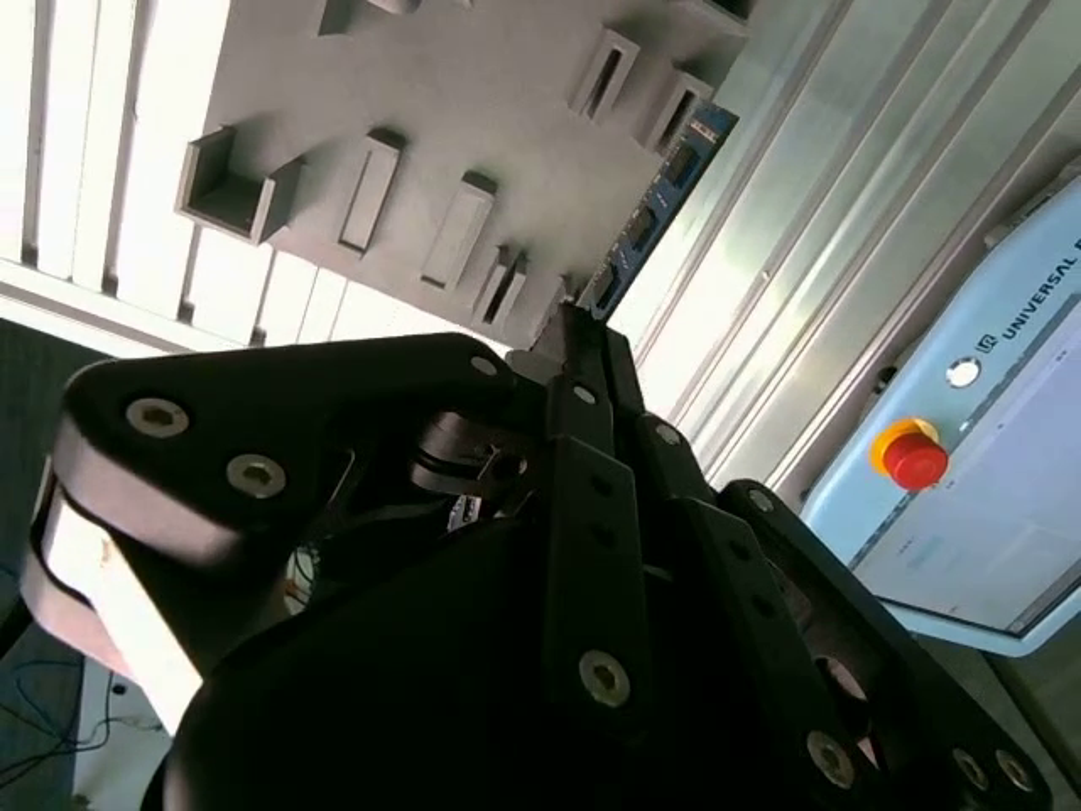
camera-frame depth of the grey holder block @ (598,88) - 28 cm.
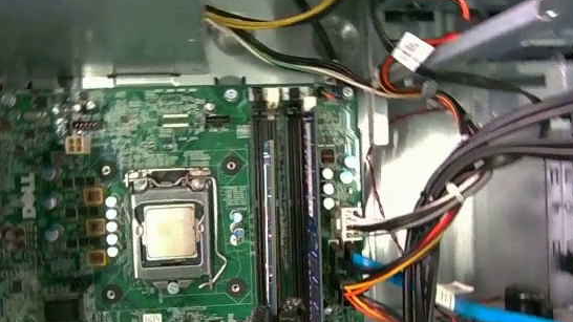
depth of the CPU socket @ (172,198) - 25 cm.
